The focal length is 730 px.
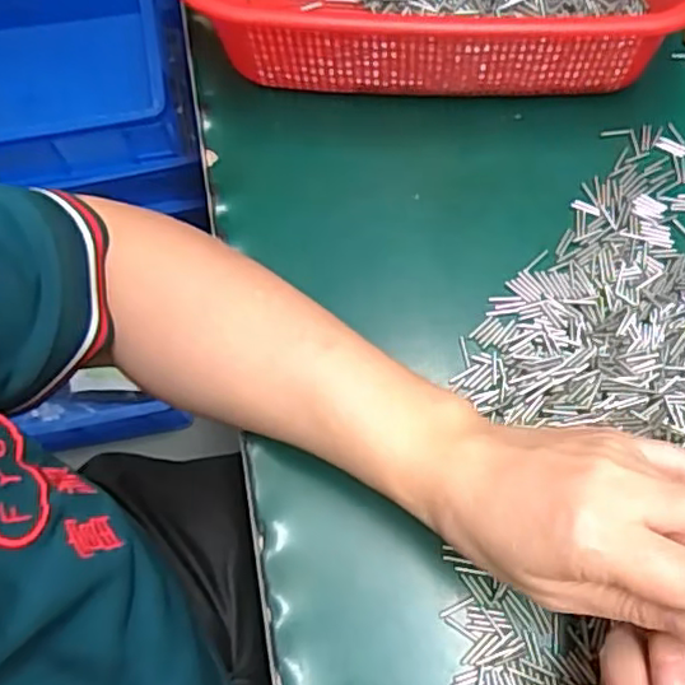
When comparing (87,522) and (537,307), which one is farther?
(537,307)

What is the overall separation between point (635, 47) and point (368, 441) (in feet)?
0.894

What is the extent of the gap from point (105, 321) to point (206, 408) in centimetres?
5.7

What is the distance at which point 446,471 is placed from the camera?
275 mm

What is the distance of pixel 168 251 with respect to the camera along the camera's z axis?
1.146 ft

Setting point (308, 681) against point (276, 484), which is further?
point (276, 484)

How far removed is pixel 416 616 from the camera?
0.322 meters

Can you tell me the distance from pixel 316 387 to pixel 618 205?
213 millimetres

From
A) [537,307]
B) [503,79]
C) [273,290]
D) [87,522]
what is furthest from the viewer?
[503,79]

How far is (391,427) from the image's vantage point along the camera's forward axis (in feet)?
0.958

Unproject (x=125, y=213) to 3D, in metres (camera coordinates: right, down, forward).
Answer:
(-0.097, -0.059, 0.363)

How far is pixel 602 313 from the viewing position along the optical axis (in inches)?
14.42

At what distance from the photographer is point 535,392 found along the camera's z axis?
35.1 cm

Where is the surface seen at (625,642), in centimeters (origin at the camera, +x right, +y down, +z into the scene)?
(10.5, 11.1, 25.0)

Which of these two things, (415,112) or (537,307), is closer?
(537,307)

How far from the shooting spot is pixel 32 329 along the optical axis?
314mm

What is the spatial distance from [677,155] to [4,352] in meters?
0.361

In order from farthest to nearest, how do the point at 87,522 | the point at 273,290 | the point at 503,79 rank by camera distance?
1. the point at 503,79
2. the point at 273,290
3. the point at 87,522

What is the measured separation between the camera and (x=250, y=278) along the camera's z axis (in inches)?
13.37

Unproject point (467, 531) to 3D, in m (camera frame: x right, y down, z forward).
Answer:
(0.047, 0.070, 0.262)

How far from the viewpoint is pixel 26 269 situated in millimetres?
308

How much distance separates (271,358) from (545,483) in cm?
12.7

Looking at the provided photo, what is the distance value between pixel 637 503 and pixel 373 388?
0.118m
